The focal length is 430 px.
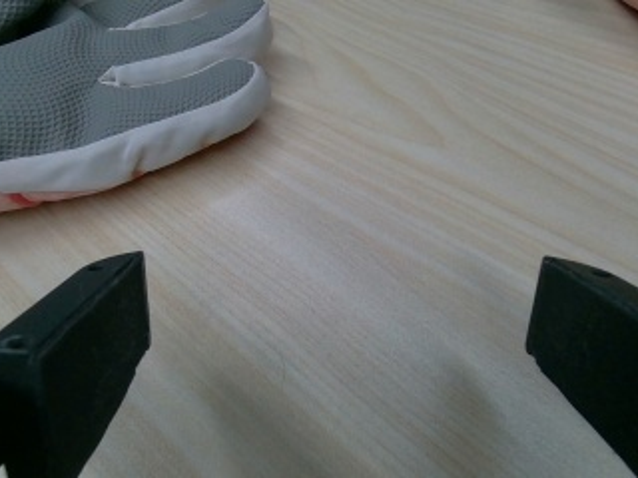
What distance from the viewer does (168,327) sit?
0.398ft

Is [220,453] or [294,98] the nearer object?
[220,453]

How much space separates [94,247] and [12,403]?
3.45 inches

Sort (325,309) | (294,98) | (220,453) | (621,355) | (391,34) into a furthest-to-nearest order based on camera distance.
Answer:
(391,34) → (294,98) → (325,309) → (220,453) → (621,355)

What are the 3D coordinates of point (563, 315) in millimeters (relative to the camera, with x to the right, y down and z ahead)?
(45, 14, 83)

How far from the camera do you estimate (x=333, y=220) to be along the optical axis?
0.469 feet

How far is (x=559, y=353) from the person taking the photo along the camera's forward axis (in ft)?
0.28

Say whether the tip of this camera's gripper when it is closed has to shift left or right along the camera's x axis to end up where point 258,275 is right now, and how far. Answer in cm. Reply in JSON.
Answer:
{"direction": "left", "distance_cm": 2.1}

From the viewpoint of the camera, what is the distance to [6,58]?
140 mm

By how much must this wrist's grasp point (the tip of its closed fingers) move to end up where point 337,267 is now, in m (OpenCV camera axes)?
(0.003, 0.002, 0.021)

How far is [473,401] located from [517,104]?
0.12 metres

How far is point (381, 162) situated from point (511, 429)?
0.09 meters

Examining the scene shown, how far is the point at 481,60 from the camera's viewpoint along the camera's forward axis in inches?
7.44

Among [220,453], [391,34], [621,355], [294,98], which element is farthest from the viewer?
[391,34]

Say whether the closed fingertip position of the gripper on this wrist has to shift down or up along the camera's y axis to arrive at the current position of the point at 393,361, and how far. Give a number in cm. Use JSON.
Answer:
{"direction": "down", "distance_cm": 2.7}

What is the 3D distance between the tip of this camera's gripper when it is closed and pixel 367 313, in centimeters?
2.3

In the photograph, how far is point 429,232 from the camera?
14.2 centimetres

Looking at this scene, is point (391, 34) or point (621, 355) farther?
point (391, 34)

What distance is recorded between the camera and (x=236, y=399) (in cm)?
11.2

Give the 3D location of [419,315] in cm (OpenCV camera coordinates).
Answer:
(2.9, 2.2, 12.6)

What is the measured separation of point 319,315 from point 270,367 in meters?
0.02

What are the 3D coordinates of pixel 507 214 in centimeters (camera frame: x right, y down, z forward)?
(6.2, -0.8, 14.6)

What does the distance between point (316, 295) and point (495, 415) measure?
0.184 ft

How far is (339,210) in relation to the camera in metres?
0.14

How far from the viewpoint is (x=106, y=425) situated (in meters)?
0.07

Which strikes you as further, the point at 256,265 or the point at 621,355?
the point at 256,265

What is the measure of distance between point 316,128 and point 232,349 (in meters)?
0.09
